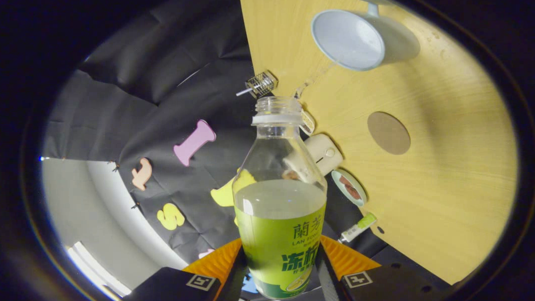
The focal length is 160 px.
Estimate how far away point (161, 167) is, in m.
0.81
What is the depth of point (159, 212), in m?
0.86
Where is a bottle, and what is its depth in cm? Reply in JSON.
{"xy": [280, 186], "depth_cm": 8.8}
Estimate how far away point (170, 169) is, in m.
0.81
